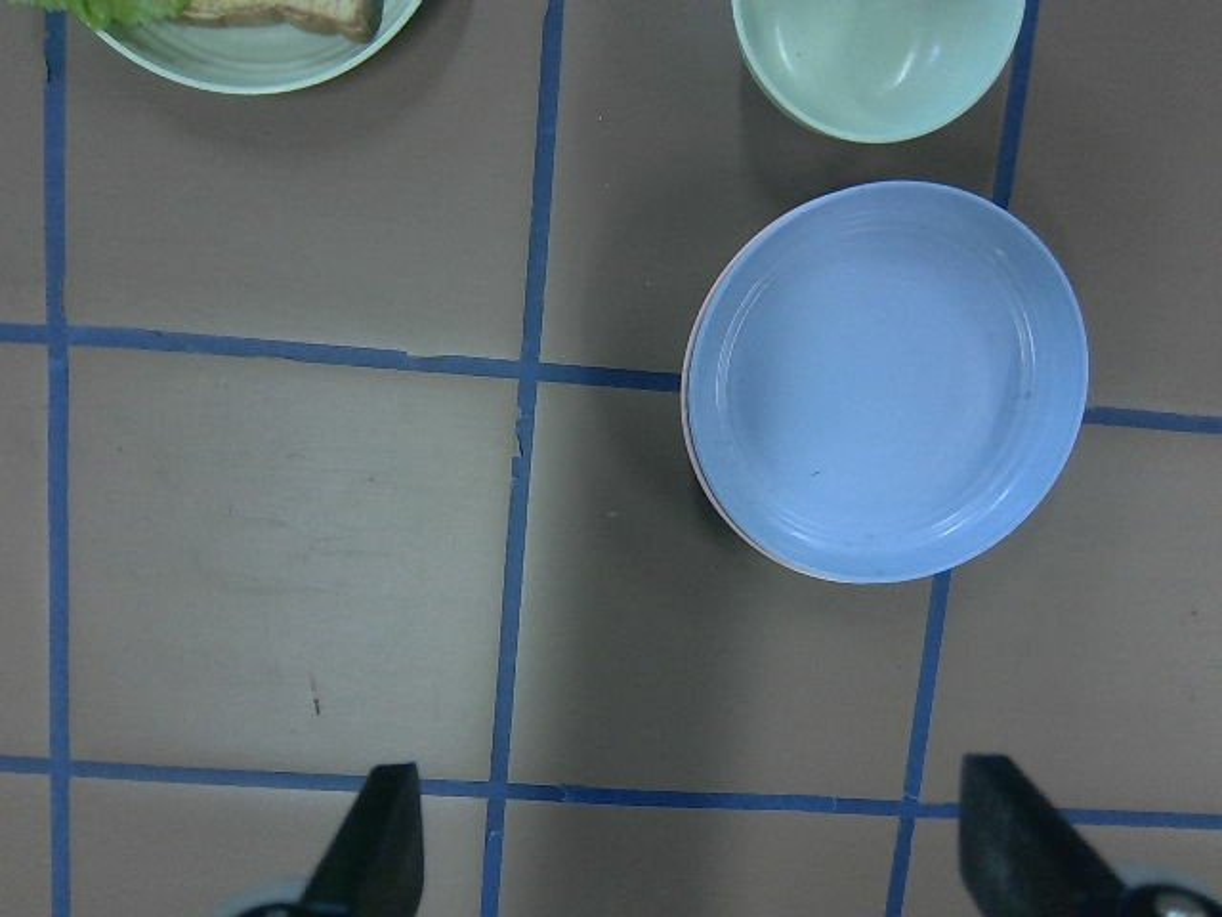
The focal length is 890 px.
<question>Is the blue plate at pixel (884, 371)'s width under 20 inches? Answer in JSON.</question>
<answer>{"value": true}</answer>
